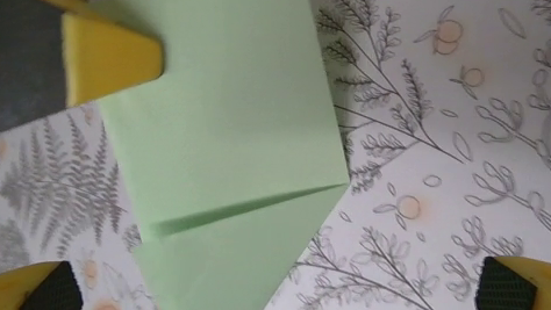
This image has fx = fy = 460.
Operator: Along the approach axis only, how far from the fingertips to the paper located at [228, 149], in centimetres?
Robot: 9.5 centimetres
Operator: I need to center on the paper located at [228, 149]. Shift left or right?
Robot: Left
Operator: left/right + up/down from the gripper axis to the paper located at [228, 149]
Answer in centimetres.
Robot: 2.0 centimetres to the left; 2.4 centimetres down
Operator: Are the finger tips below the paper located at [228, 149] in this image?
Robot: Yes
